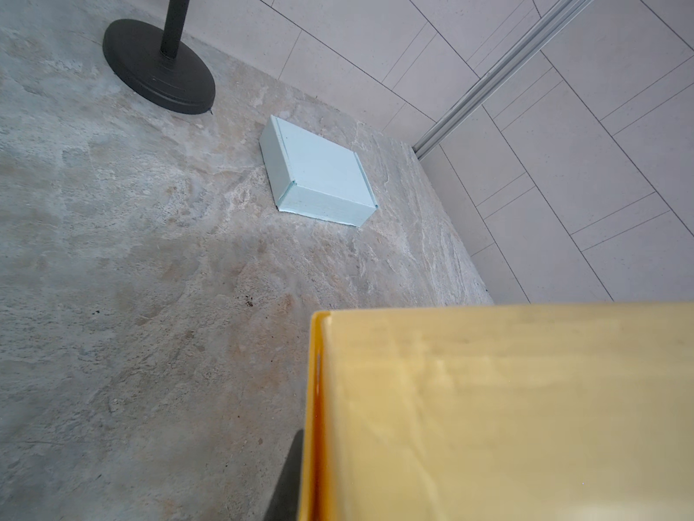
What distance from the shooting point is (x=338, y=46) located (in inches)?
21.76

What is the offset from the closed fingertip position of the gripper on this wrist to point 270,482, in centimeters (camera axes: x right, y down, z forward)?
(-4.7, 9.9, 11.4)

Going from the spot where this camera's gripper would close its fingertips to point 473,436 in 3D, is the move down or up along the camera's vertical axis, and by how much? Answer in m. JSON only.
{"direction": "up", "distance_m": 0.029}

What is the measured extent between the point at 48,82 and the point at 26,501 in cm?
30.0

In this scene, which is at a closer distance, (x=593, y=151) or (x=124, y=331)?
(x=124, y=331)

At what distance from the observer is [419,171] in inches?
30.81

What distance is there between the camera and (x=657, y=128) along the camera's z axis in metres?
0.594

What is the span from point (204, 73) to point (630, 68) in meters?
0.762

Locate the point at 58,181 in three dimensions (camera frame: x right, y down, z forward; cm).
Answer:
(-22.1, -5.7, 20.5)

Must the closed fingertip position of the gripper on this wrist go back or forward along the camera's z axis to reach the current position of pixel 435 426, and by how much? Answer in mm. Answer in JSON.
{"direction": "back", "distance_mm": 42}

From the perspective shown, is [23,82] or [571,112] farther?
[571,112]

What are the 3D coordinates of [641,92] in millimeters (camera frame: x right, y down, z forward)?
(536, -286, 612)

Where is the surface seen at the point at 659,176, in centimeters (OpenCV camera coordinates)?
(55.3, -13.8, 58.8)

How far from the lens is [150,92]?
297 mm

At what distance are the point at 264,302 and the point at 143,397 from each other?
4.83 inches

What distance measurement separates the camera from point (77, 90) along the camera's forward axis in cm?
25.3

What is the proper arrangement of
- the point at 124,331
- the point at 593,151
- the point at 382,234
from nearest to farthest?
1. the point at 124,331
2. the point at 382,234
3. the point at 593,151

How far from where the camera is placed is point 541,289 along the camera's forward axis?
2.258ft

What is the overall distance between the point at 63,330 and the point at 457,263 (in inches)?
25.24

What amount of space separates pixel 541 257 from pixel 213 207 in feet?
2.284

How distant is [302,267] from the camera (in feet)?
1.098

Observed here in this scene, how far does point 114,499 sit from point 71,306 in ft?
0.377

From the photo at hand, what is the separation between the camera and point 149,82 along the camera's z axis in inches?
11.64

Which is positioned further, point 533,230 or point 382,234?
point 533,230

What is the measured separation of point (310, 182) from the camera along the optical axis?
1.160ft

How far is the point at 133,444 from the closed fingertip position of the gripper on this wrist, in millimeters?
151

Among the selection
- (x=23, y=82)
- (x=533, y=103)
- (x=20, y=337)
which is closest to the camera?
(x=20, y=337)
